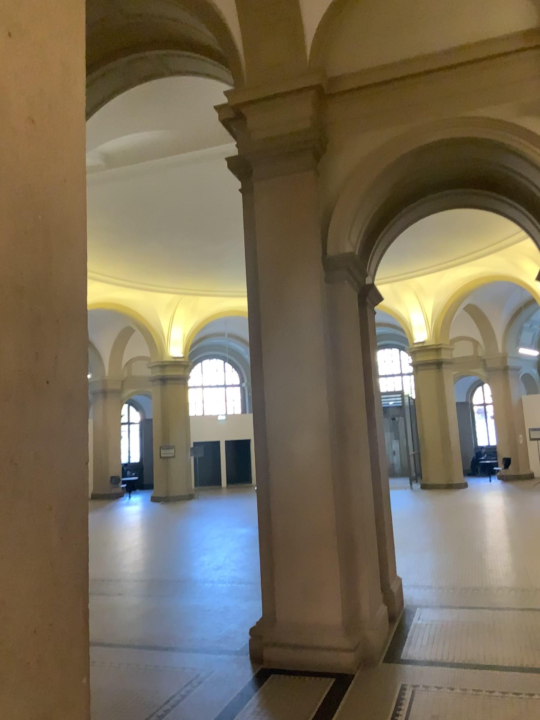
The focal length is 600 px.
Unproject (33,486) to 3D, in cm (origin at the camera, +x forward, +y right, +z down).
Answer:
(129, -51, 29)

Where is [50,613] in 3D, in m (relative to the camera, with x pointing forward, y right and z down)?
(1.29, -0.47, 0.56)

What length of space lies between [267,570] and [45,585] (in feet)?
12.0

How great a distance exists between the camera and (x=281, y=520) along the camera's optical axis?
15.6 feet

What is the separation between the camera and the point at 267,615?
184 inches

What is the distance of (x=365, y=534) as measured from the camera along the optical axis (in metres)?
4.80

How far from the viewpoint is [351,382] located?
4.87 m

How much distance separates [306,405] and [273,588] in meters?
1.45

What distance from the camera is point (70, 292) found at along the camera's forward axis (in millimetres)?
1461

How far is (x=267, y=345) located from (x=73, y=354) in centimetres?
356

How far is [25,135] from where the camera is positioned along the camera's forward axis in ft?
4.48

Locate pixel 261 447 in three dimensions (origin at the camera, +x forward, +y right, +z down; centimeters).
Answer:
(487, -6, 77)

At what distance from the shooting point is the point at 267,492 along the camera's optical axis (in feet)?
15.8

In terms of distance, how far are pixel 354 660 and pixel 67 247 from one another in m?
3.97

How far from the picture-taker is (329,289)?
16.2 ft

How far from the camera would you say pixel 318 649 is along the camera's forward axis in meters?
4.42

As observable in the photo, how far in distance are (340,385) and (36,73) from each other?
3718mm

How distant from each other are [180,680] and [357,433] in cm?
224
